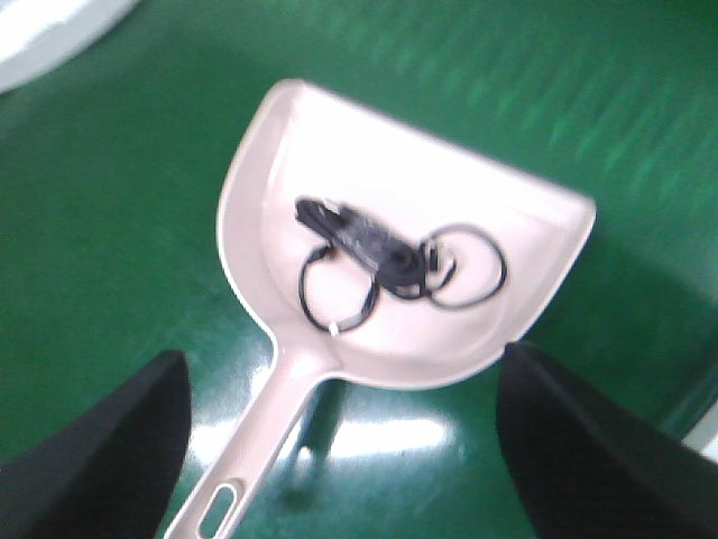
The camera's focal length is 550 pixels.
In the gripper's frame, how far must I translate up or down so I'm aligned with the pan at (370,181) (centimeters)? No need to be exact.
It's 3 cm down in the gripper's frame.

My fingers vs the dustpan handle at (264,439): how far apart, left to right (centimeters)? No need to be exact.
About 4 cm to the left.

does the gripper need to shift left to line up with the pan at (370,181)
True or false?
false

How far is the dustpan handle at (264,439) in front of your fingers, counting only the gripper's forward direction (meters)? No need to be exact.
Looks like 0.15 m.

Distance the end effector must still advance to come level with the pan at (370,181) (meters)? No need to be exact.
Around 0.29 m to go.

